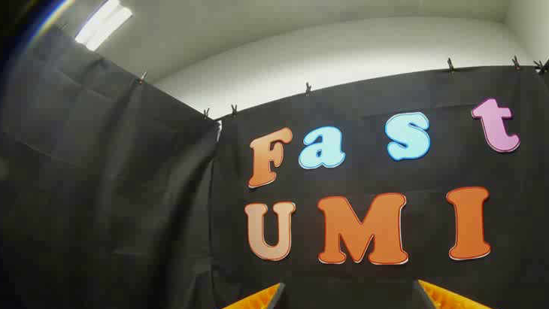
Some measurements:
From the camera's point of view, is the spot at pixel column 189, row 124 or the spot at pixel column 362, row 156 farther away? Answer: the spot at pixel column 189, row 124
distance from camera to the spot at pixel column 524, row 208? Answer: around 47.1cm
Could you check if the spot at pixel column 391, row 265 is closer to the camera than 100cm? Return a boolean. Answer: true
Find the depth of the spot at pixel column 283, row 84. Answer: around 178.3cm
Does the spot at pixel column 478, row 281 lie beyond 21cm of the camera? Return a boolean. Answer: true
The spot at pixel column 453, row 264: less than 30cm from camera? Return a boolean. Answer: false
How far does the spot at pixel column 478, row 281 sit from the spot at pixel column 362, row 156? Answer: around 68.1cm
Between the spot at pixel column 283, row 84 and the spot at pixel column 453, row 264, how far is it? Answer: around 166.4cm
